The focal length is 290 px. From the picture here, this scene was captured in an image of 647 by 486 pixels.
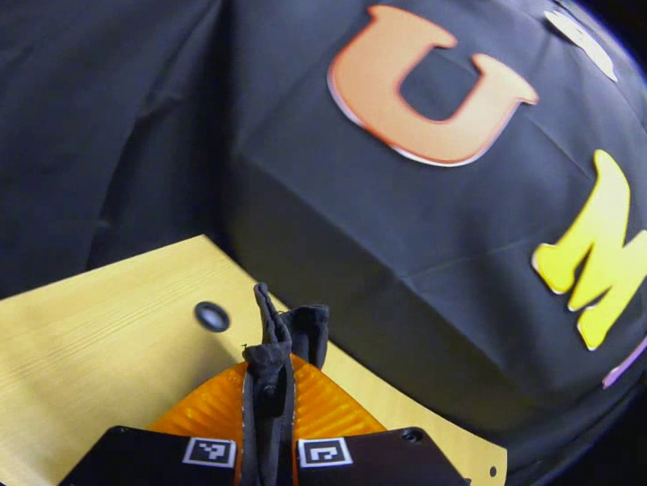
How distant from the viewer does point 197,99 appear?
1.493 feet

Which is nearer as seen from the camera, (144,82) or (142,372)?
(142,372)

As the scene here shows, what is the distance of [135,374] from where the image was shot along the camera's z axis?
0.755 feet

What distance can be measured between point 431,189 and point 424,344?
0.302 m

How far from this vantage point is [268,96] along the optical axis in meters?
0.408

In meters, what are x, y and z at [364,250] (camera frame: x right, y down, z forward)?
(0.065, 0.012, 0.445)

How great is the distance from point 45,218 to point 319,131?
23.68 inches

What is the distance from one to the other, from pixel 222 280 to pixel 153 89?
45.3 centimetres

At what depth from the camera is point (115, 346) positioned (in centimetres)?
23.7

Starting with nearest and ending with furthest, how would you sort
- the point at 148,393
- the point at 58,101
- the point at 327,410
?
the point at 327,410 < the point at 148,393 < the point at 58,101

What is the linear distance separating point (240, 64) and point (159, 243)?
0.489 metres

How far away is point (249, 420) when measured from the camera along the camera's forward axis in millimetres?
77

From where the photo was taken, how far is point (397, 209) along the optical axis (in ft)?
1.364

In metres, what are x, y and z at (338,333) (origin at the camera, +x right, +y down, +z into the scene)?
(0.034, 0.196, 0.525)

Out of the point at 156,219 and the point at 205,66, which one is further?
the point at 156,219

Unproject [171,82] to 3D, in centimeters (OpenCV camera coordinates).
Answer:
(-28.1, -36.7, 42.5)

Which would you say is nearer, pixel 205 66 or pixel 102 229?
pixel 205 66

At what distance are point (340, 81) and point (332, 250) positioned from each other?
31.1cm

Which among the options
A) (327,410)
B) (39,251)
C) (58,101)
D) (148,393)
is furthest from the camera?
(39,251)

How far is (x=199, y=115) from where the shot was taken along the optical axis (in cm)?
46.9

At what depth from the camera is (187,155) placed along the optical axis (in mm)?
515

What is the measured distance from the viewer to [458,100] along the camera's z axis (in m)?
0.365

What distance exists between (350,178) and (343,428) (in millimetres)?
387
